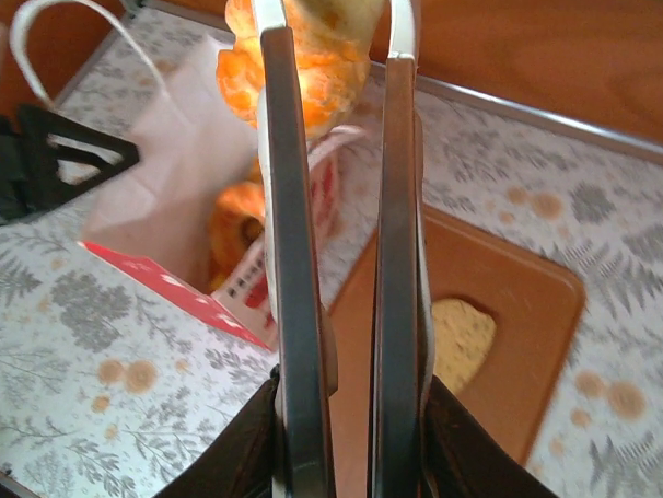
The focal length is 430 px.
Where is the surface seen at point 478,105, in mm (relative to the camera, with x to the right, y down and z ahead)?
(223, -217, 642)

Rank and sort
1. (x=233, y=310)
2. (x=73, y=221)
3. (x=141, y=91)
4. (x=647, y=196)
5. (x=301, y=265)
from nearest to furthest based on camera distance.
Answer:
(x=301, y=265) < (x=233, y=310) < (x=647, y=196) < (x=73, y=221) < (x=141, y=91)

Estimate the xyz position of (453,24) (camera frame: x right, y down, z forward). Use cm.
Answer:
(17.0, -31.3, 59.2)

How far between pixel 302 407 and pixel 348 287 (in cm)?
46.4

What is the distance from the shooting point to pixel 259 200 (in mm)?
421

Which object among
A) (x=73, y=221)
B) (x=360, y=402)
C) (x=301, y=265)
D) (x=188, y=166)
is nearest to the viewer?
(x=301, y=265)

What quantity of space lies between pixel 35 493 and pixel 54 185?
41.7cm

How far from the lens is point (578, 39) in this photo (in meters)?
0.532

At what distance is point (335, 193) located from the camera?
54.7 cm

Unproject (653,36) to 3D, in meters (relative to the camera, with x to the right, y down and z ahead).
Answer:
(0.378, -0.249, 0.491)

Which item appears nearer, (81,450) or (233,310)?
(233,310)

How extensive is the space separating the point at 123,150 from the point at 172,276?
0.099 m

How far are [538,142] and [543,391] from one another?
0.343m

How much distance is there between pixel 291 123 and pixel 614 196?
609mm

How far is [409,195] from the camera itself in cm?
8.8

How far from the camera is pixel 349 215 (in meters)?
0.584

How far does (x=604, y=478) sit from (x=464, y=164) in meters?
0.409

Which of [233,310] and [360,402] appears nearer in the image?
[233,310]

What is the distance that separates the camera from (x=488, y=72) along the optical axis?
2.069 ft

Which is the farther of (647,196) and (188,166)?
(647,196)

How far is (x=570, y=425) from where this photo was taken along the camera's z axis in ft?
1.509

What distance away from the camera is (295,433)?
0.248 ft

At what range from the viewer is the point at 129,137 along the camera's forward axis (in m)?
0.332
